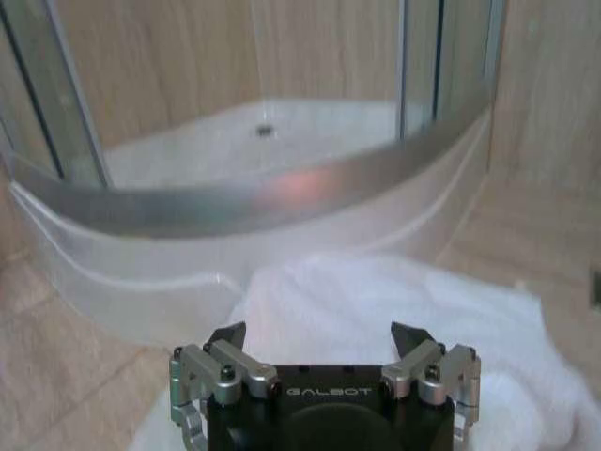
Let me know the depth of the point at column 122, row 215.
Somewhere near 48.3 centimetres.
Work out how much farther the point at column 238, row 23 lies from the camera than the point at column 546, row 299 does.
It's 67.6 centimetres deeper.
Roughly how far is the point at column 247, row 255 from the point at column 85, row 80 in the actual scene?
I'd say 69.4 centimetres.
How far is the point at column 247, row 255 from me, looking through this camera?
The point at column 247, row 255 sits about 44.2 centimetres away.
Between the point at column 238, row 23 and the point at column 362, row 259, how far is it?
It comes to 100.2 centimetres.
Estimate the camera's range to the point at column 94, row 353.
50.3 centimetres or so.
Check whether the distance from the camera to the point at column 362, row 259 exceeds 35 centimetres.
Yep.
